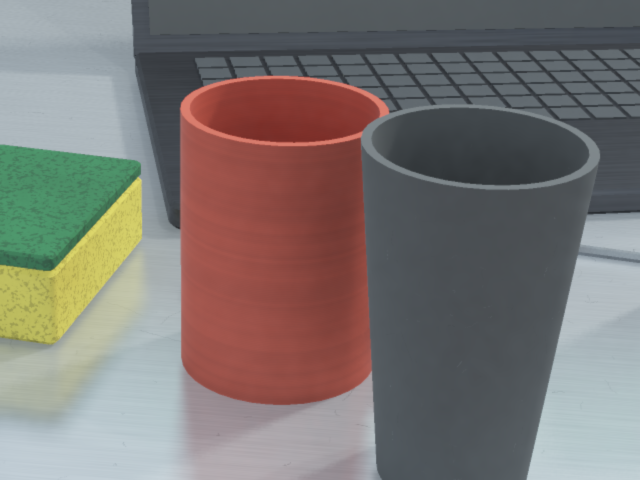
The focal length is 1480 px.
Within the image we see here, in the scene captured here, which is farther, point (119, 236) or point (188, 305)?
point (119, 236)

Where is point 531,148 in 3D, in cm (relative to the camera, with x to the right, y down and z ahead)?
(6.4, -2.8, 45.1)

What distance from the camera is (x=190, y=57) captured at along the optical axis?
810 millimetres

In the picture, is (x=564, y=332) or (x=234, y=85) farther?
(x=564, y=332)

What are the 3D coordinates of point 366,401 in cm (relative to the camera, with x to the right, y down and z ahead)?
(1.6, 5.5, 50.6)

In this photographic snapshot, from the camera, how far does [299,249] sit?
47.8 centimetres

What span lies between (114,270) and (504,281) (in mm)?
220

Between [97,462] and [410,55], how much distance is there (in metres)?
0.42

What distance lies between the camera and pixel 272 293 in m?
0.48

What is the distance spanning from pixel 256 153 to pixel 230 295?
0.05m

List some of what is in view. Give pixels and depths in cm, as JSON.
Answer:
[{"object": "mug", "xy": [275, 238], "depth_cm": 47.6}]

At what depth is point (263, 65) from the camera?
80.1 centimetres

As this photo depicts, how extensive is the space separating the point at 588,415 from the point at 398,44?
382 mm

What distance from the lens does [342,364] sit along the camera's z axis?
50.4 centimetres

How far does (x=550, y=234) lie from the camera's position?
16.01 inches

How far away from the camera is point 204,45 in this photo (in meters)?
0.82

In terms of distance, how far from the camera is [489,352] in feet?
1.38

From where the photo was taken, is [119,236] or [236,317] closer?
[236,317]
